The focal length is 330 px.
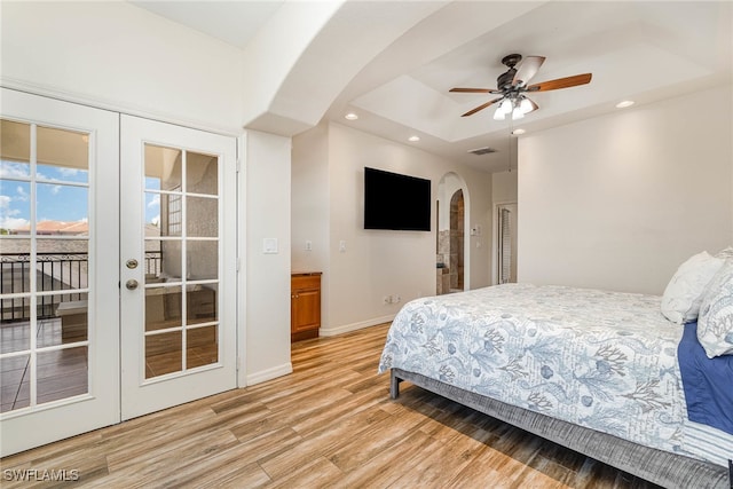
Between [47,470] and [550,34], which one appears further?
[550,34]

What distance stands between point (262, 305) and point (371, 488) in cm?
162

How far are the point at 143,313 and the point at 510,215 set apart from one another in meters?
6.63

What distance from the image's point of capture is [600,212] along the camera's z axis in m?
3.75

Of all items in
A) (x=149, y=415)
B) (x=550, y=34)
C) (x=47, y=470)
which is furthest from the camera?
(x=550, y=34)

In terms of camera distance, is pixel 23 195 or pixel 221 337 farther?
pixel 221 337

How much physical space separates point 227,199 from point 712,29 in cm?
387

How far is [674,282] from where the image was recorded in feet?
6.56

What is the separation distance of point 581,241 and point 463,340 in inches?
108

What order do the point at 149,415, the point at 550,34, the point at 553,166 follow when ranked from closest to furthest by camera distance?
the point at 149,415, the point at 550,34, the point at 553,166

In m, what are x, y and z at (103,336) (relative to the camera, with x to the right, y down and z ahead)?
(-1.67, 0.58, 2.07)

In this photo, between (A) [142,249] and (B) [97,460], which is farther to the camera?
(A) [142,249]

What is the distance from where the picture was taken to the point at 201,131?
8.04 feet

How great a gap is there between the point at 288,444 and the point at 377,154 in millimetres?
3657

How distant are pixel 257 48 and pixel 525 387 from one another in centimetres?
293

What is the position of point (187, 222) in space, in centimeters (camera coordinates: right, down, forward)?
(-132, -16, 241)

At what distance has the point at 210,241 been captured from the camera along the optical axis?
2.52 m

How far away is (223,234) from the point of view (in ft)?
8.41

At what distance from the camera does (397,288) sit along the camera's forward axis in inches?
192

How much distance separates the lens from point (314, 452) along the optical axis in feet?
6.00

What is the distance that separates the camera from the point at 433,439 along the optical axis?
197cm

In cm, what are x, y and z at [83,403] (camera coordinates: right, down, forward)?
(-174, 98, 201)

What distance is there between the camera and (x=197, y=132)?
7.99ft
